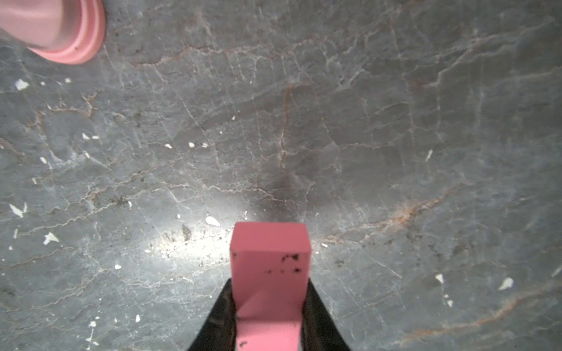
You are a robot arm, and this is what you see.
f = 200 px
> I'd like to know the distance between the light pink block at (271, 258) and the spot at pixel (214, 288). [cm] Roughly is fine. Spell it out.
ten centimetres
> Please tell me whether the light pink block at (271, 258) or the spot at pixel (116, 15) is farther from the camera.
the spot at pixel (116, 15)
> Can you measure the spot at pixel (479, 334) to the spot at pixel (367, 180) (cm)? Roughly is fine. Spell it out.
sixteen centimetres
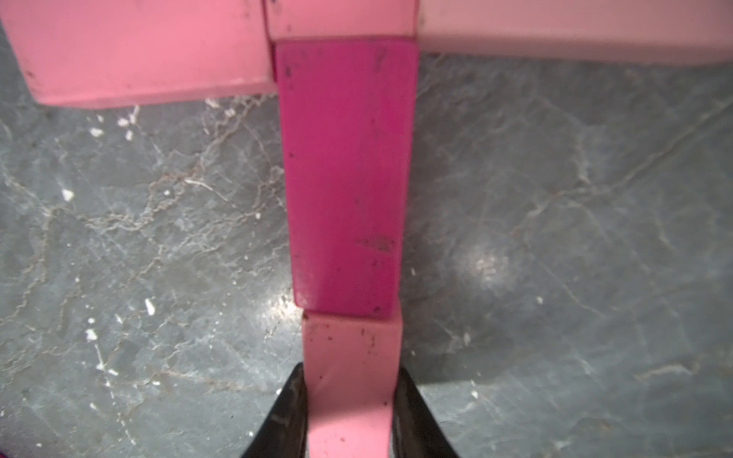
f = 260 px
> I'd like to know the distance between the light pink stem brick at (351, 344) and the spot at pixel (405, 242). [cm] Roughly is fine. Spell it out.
three centimetres
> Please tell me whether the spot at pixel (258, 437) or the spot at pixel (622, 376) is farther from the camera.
the spot at pixel (622, 376)
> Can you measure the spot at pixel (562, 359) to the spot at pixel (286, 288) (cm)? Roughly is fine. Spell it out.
nine centimetres
